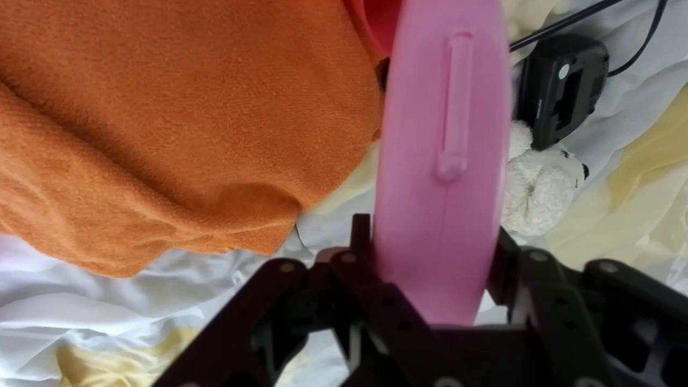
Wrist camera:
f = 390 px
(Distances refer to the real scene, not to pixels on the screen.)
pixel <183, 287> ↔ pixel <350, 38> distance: 31.7 cm
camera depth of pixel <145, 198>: 20.7 cm
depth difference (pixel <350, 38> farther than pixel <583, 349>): 15.3 cm
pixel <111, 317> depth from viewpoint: 39.5 cm
